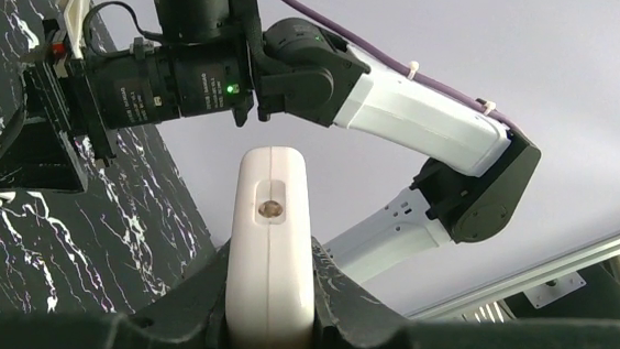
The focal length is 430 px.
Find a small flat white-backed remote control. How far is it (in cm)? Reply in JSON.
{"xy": [267, 251], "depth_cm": 8.5}
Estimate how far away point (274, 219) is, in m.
0.091
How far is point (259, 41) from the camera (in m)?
0.307
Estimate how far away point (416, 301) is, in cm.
87.4
